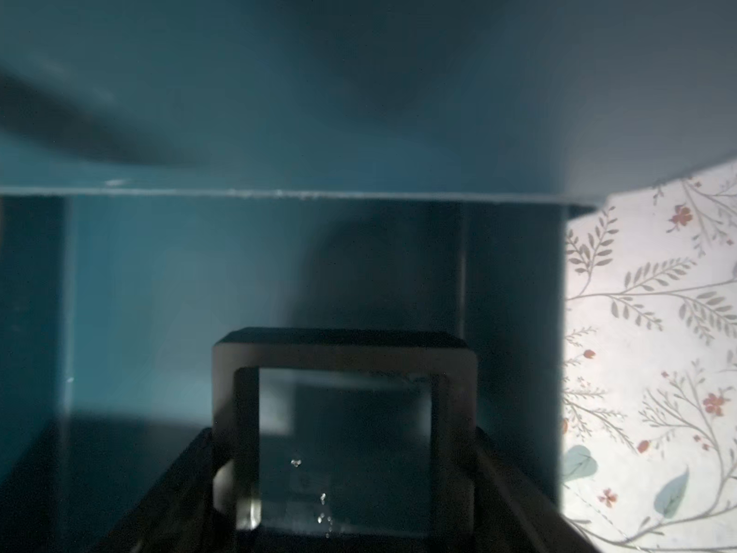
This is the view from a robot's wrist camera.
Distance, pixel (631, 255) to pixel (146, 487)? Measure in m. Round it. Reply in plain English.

About 0.31 metres apart.

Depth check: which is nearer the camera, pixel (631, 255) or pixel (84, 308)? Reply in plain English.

Pixel (84, 308), it seems.

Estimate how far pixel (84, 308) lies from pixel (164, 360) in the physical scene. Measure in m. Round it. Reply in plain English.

They're about 0.04 metres apart.

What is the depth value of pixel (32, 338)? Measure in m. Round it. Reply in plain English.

About 0.11 metres from the camera.

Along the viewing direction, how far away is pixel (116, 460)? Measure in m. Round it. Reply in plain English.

Looks like 0.13 metres.

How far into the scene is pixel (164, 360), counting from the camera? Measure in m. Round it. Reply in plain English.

Its depth is about 0.13 metres.

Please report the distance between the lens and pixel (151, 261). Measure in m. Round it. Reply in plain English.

Roughly 0.13 metres.

